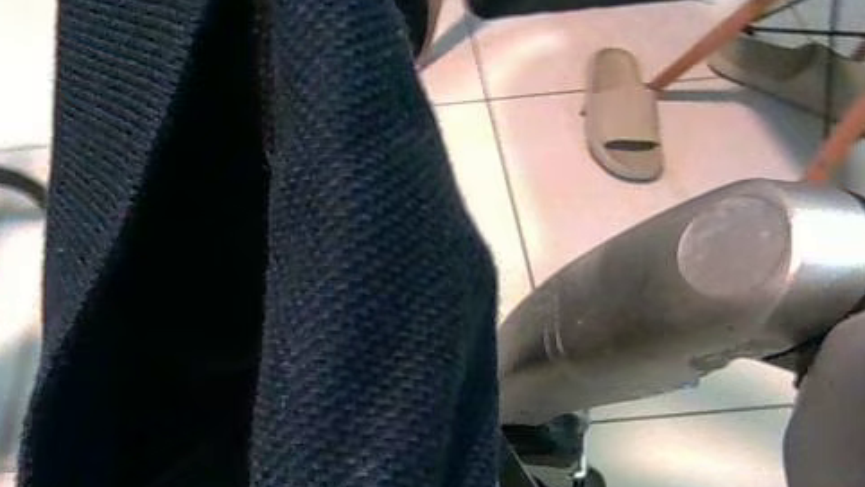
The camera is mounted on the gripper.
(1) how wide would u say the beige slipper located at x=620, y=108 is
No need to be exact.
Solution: Best guess: 99 mm.
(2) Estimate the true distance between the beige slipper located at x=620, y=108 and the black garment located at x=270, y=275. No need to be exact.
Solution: Around 1149 mm, point to point.
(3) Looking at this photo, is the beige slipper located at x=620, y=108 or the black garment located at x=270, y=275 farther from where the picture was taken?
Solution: The beige slipper lies farther out.
